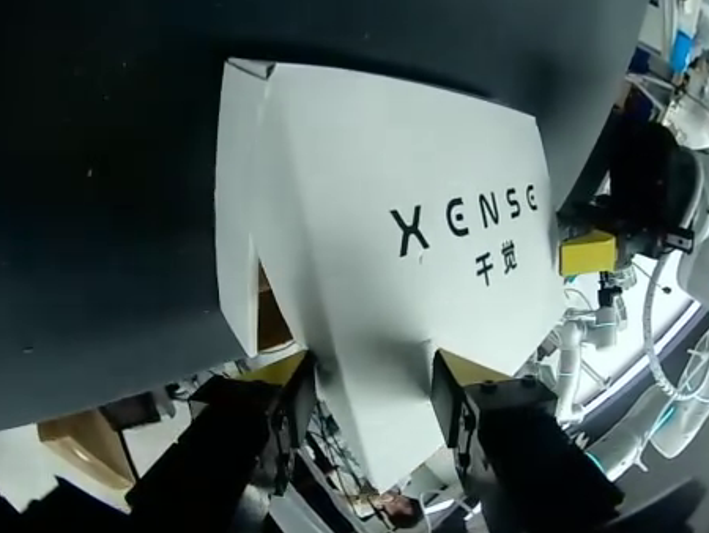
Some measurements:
(1) Distance of the card at (377, 210) from the lens?
Solution: 10.8 centimeters
(2) does pixel (419, 330) exceed 26 centimeters in distance from the camera
(yes/no)
Solution: no
(3) Could you check if pixel (372, 328) is closer to the camera than 20 centimeters? (yes/no)
Solution: yes
(4) I need the actual distance from pixel (128, 237) to the card at (377, 210), not the on-screen one.
Solution: 10.9 centimeters
(5) Pick the nearer of pixel (128, 237) and pixel (153, 112).
Solution: pixel (153, 112)
(6) From the camera, how far is pixel (296, 399)?
Solution: 9.8 centimeters
(7) Tell me the distance from the camera to pixel (360, 448).
Solution: 11.8 centimeters
